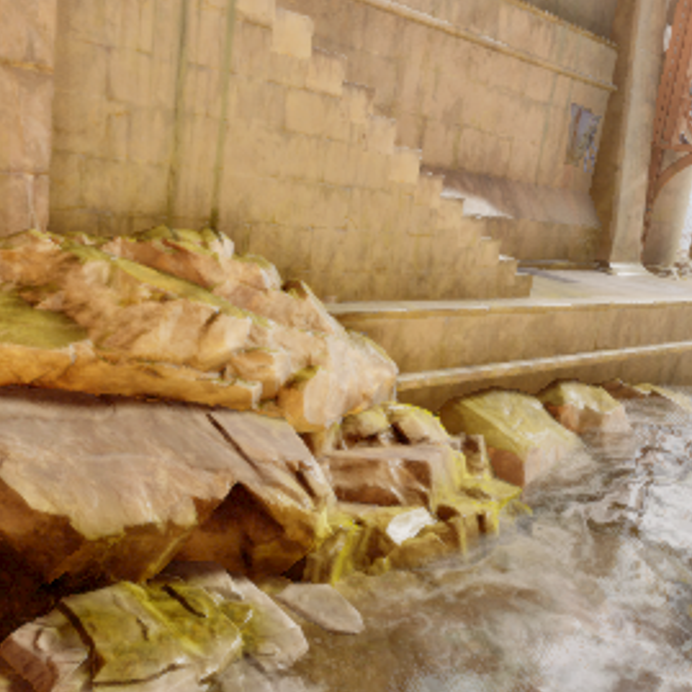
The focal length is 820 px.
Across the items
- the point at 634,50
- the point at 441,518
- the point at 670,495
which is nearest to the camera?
the point at 441,518

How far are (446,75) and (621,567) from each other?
23.3 ft

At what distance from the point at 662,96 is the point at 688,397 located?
5649 mm

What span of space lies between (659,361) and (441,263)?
5181mm

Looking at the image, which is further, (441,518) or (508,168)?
(508,168)

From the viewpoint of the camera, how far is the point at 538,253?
1301cm

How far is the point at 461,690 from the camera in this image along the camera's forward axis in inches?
193

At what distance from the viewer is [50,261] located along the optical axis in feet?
18.3

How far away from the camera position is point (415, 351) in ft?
26.3

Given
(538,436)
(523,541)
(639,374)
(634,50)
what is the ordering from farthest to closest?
(634,50)
(639,374)
(538,436)
(523,541)

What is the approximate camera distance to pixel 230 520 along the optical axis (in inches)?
209

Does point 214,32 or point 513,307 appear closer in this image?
point 214,32

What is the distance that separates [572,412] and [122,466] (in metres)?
5.97

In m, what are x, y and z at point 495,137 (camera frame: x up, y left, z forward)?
(3.11, -2.29, 12.22)

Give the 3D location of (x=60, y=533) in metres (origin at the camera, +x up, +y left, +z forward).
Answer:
(-0.98, 1.43, 4.56)

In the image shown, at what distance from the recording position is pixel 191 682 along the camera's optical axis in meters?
4.36

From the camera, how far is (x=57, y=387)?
5510mm

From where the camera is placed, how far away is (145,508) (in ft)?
16.0

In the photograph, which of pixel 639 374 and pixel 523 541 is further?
pixel 639 374

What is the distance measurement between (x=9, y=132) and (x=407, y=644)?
393cm

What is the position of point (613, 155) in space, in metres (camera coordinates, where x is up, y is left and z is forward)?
(3.31, -4.69, 13.84)

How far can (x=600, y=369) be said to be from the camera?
1054 centimetres

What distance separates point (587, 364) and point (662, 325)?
2124 millimetres
